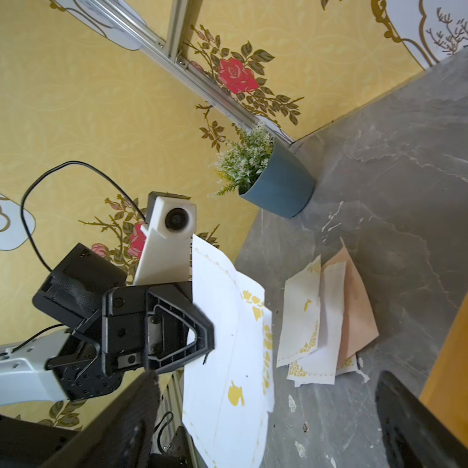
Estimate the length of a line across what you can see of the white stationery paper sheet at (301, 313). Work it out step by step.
Real size: about 13.8 cm
Opposite edges: (296, 359), (307, 265)
Size in pixels = sqrt((307 - 296)^2 + (359 - 265)^2) = 95 px
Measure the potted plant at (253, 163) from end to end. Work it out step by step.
Real size: about 19.7 cm
Opposite edges: (222, 152), (313, 184)
Size in pixels = sqrt((313 - 222)^2 + (184 - 152)^2) = 96 px
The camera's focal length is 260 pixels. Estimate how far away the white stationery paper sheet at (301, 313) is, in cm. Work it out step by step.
Depth = focal length * real size / size in pixels = 260 * 13.8 / 95 = 37.8 cm
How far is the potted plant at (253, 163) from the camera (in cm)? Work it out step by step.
Depth = focal length * real size / size in pixels = 260 * 19.7 / 96 = 53.4 cm
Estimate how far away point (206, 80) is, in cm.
75.5
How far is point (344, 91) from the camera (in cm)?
57.3
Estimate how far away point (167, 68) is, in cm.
72.7
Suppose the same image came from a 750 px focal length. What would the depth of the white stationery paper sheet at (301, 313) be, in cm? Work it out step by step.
Depth = focal length * real size / size in pixels = 750 * 13.8 / 95 = 108.9 cm
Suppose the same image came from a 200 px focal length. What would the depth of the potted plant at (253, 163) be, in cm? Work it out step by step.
Depth = focal length * real size / size in pixels = 200 * 19.7 / 96 = 41.0 cm
